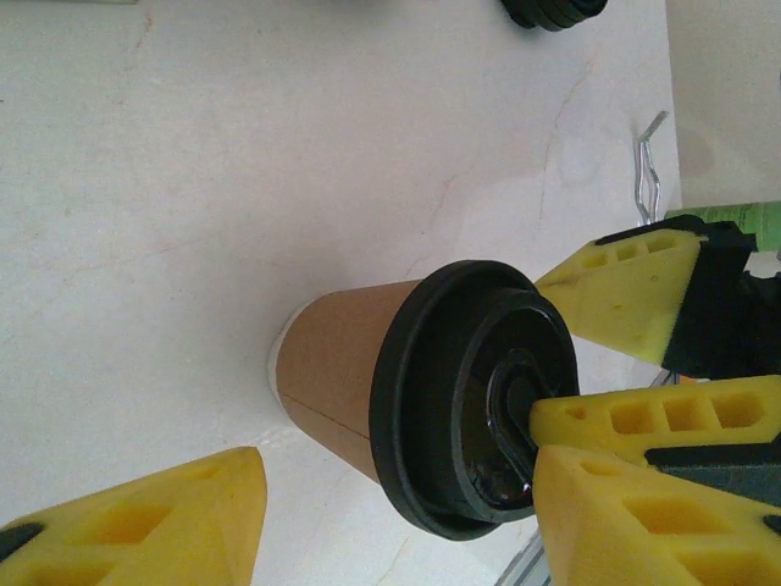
From the fingertips, how far forward (along the gripper axis) is the black lid at [476, 347]? -> roughly 4.1 centimeters
If the jaws kept going straight ahead, would they pass within 4 centimeters of the black lid at [476, 347]? Answer yes or no. -> yes
